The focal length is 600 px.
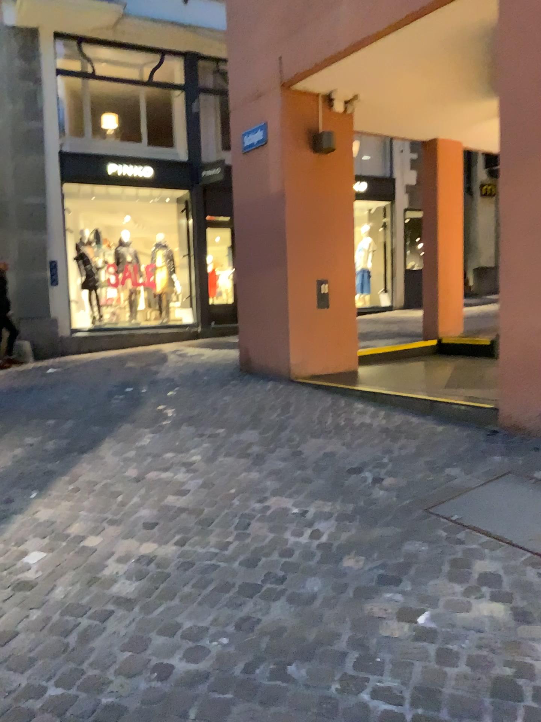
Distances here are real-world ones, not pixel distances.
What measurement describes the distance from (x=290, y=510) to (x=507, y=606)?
1.18 meters

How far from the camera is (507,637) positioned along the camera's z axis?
195cm

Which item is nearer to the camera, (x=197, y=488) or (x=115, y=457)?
(x=197, y=488)

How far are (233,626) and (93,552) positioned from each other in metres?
0.91

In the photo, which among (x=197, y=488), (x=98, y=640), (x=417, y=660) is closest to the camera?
(x=417, y=660)

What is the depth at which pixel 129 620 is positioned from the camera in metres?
2.21

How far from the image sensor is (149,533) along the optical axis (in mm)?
2896

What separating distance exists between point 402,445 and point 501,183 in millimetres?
1823

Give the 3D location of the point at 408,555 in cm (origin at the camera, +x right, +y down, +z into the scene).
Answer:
(58, 84, 251)

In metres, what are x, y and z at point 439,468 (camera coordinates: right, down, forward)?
(0.98, 0.66, 3.44)

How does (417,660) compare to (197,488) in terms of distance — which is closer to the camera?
(417,660)

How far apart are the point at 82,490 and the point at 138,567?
104 centimetres

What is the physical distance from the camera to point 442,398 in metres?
4.46

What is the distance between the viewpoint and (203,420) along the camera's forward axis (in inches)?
187

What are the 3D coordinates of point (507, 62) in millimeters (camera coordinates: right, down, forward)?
(1532, -1872, 3865)

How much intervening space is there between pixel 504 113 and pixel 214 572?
11.0 ft

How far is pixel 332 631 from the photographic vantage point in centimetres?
205

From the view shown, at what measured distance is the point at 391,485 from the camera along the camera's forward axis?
3.25 m

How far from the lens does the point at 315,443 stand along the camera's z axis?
4.04m

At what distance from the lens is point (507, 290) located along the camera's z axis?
3.78 metres

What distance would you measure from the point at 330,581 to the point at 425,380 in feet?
9.05

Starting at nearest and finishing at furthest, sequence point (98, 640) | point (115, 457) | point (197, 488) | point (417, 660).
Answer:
point (417, 660) < point (98, 640) < point (197, 488) < point (115, 457)
